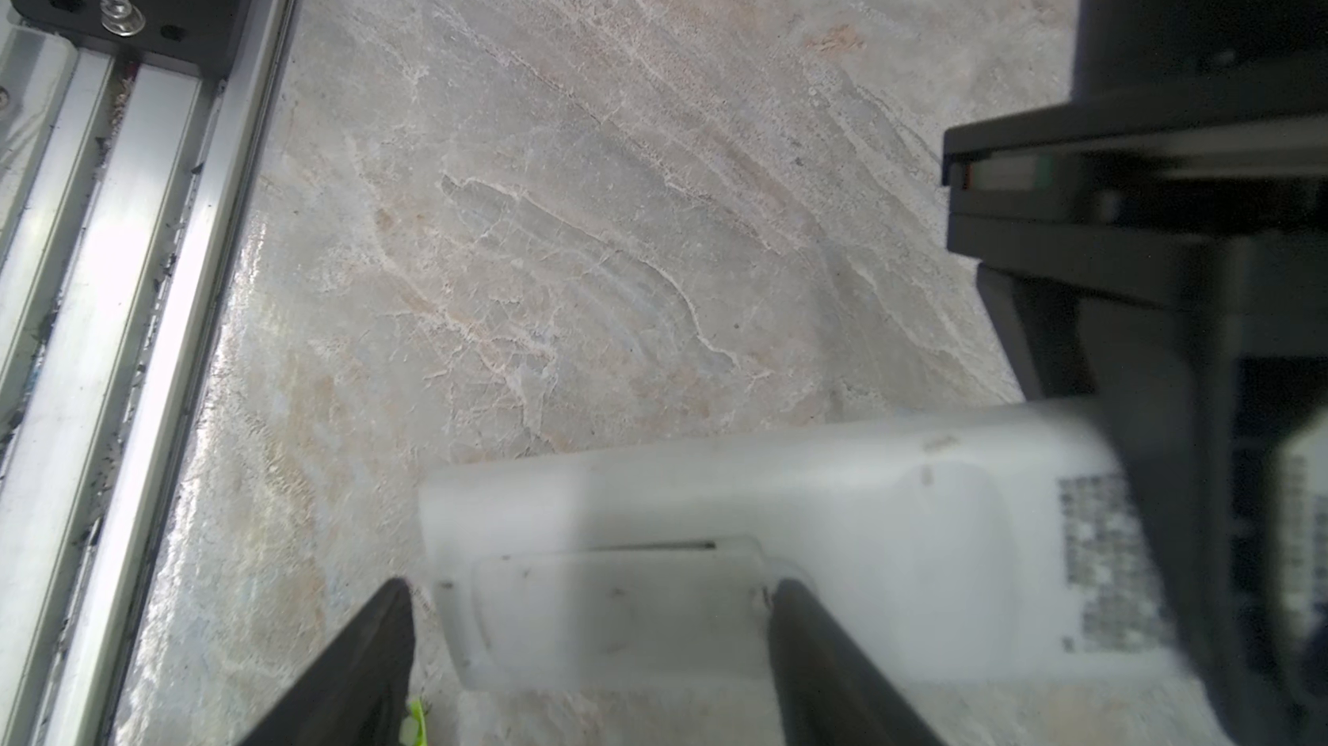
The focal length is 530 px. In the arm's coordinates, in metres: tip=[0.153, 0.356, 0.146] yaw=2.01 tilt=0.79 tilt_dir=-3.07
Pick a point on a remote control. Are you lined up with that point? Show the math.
Remote control: pixel (776, 513)
Where the gripper would land if it went straight down: (563, 593)
Offset right in the image ~ 0.035 m
Offset up in the image ~ 0.015 m
Image right, in the arm's axes = (cos(yaw), sin(yaw)) = (cos(2.01), sin(2.01)) = (-0.425, 0.905)
Image up, in the arm's axes = (-sin(yaw), cos(yaw)) = (-0.905, -0.425)
Move = offset right * image right + offset up * image up = 0.035 * (-0.425, 0.905) + 0.015 * (-0.905, -0.425) = (-0.028, 0.025) m
New position = tip + move = (0.153, 0.356) + (-0.028, 0.025) = (0.125, 0.381) m
Length of the move = sqrt((-0.028)**2 + 0.025**2) = 0.038 m
Lined up (within 0.02 m)? 0.038 >= 0.02, so no
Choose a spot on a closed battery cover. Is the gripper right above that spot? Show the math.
Closed battery cover: pixel (612, 612)
Where the gripper would land if it went straight down: (563, 593)
Offset right in the image ~ 0.009 m
Offset up in the image ~ -0.003 m
Image right, in the arm's axes = (cos(yaw), sin(yaw)) = (cos(2.01), sin(2.01)) = (-0.425, 0.905)
Image up, in the arm's axes = (-sin(yaw), cos(yaw)) = (-0.905, -0.425)
Move = offset right * image right + offset up * image up = 0.009 * (-0.425, 0.905) + (-0.003) * (-0.905, -0.425) = (-0.001, 0.009) m
New position = tip + move = (0.153, 0.356) + (-0.001, 0.009) = (0.152, 0.365) m
Length of the move = sqrt((-0.001)**2 + 0.009**2) = 0.009 m
Lined up (within 0.02 m)? 0.009 < 0.02, so yes
